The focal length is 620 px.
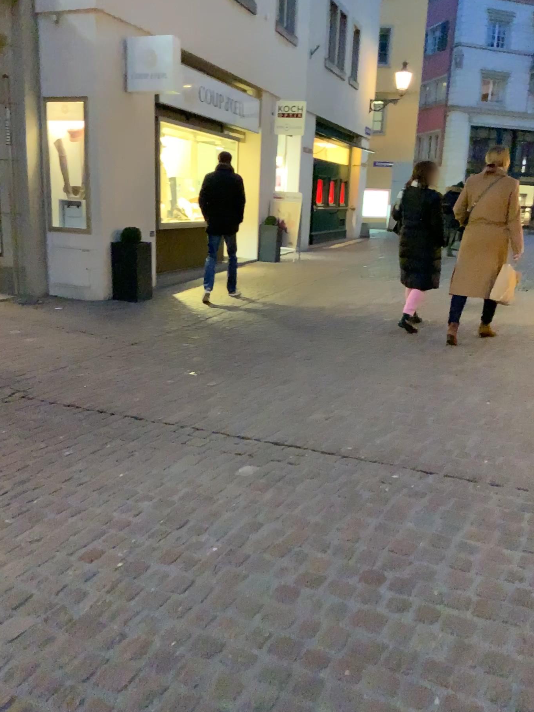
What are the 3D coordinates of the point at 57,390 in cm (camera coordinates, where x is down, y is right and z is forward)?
(24, -143, 427)

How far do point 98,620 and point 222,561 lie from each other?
1.54ft

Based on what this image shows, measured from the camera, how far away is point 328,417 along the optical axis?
3667 mm

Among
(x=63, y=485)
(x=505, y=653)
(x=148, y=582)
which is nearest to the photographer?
(x=505, y=653)

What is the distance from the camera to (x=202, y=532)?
243 centimetres

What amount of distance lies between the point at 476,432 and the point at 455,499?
32.3 inches

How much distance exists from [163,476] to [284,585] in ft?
3.36

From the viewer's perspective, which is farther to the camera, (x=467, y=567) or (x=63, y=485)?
(x=63, y=485)

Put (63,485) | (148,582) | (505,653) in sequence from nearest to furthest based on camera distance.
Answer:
(505,653) → (148,582) → (63,485)

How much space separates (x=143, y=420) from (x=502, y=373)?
8.20 ft

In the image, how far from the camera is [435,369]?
4.56m

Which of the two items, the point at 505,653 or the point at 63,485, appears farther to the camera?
the point at 63,485

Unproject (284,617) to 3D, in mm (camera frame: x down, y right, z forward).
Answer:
(803, 54, 1931)

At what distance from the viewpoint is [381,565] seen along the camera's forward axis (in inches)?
86.1

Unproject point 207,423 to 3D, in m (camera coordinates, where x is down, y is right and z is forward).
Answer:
(0.39, -0.34, 3.61)

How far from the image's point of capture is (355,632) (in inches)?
73.2

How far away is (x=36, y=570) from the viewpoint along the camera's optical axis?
2218 mm

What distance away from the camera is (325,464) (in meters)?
3.03

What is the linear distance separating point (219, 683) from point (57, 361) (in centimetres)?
375

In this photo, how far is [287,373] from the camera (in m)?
4.59

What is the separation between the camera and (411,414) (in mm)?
3675

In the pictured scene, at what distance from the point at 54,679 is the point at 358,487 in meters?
1.47
